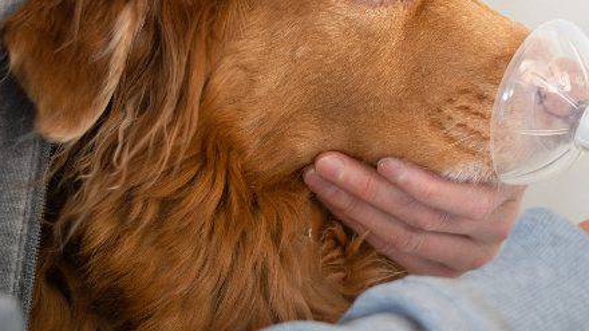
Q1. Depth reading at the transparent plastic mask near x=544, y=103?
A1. 21.2 inches.

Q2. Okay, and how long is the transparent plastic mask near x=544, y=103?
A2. 3.1 inches.

